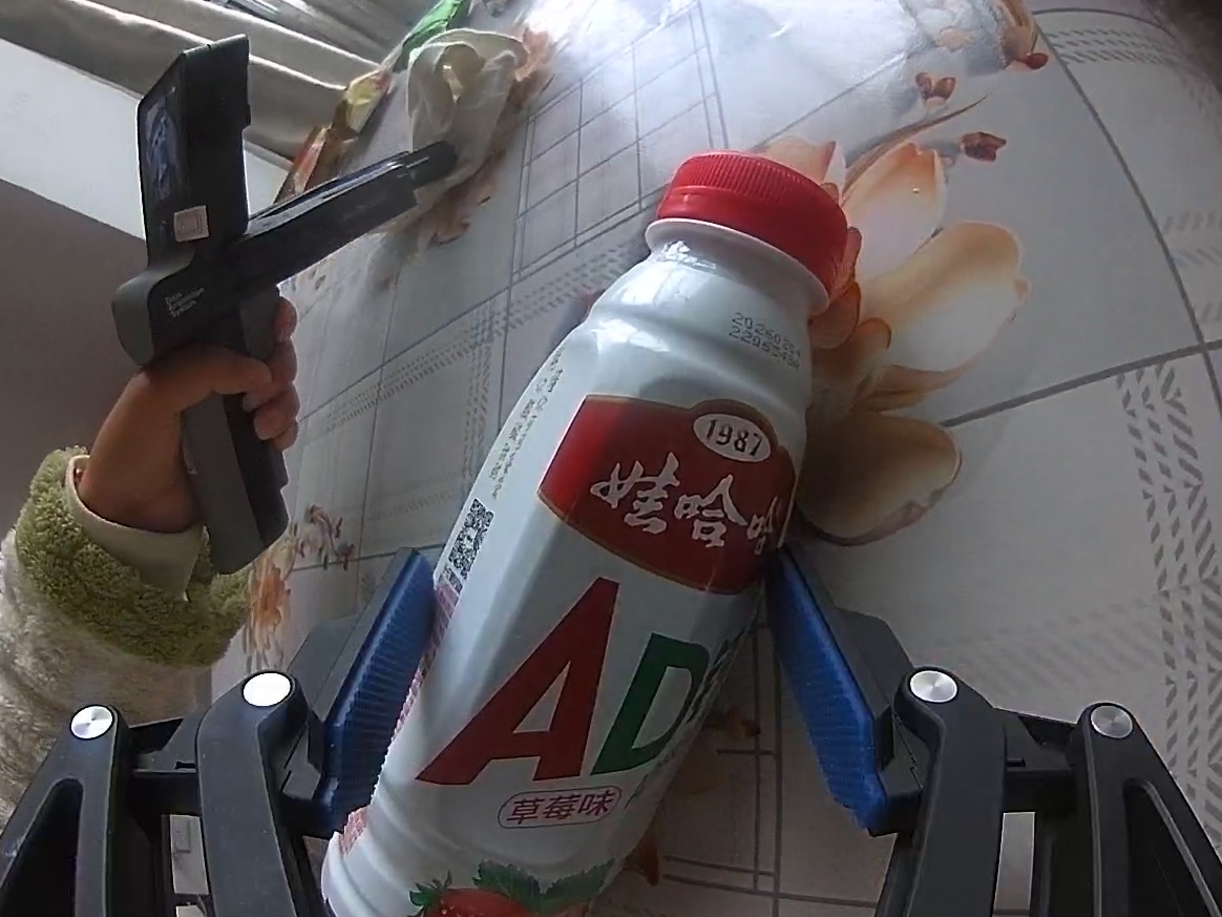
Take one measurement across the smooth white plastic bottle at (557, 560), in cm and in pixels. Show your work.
Real size ≈ 5.1 cm
Opposite edges: (459, 515), (738, 644)
Apparent size = sqrt((738 - 459)^2 + (644 - 515)^2) = 307 px
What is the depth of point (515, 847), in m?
0.088
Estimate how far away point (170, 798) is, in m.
0.055
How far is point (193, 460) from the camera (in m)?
0.207
